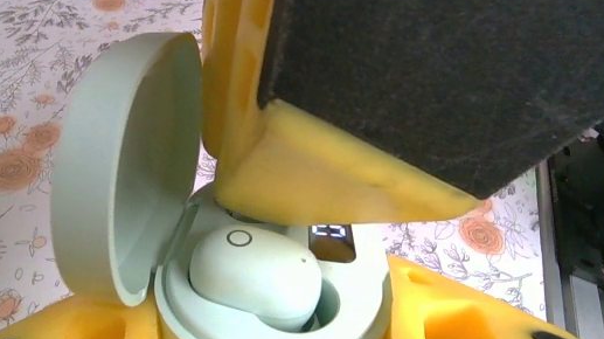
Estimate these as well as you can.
Q1. From which side should air be blown at the charging case at pixel x=131, y=220 to move it toward the photo's middle, right or left?
A1. Left

Q2. In a list sorted by increasing x-coordinate, would an object exactly at the image centre come before or after the charging case at pixel x=131, y=220?
A2. After

